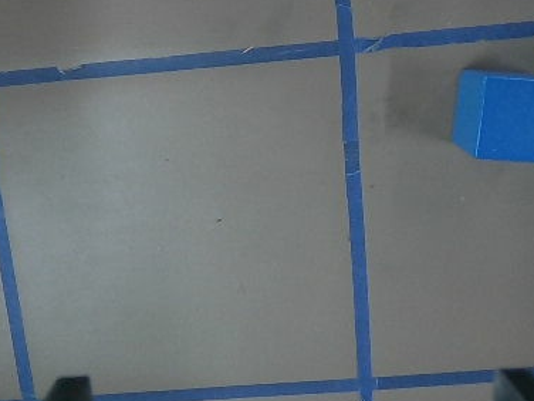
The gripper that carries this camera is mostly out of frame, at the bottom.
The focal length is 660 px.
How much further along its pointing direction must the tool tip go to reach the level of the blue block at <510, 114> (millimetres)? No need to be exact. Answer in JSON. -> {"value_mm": 228}
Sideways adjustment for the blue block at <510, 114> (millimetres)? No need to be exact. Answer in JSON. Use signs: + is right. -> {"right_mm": 143}
